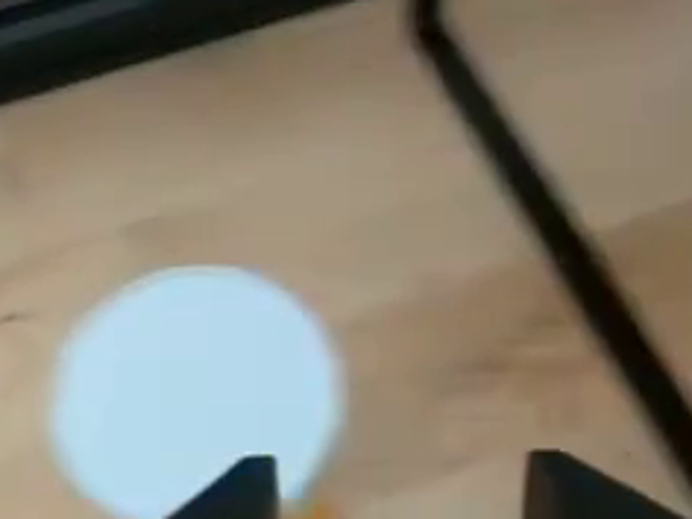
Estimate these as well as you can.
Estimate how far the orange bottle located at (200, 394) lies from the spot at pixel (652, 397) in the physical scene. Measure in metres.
0.113

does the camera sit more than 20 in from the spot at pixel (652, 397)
No

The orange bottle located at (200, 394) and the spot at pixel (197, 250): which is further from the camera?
spot at pixel (197, 250)

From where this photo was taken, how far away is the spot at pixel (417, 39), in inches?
10.7

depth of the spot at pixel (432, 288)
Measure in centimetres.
23.0

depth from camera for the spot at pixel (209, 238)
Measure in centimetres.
23.9

